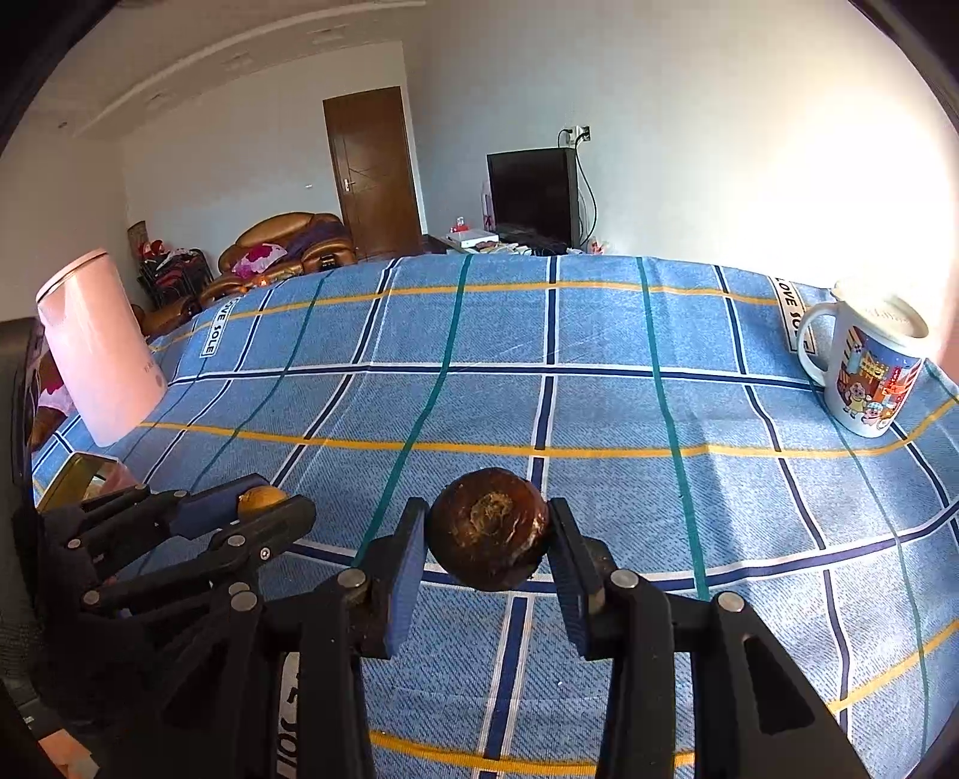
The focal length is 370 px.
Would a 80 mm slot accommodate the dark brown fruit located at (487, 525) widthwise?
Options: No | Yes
Yes
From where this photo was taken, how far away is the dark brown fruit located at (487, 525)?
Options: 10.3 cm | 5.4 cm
10.3 cm
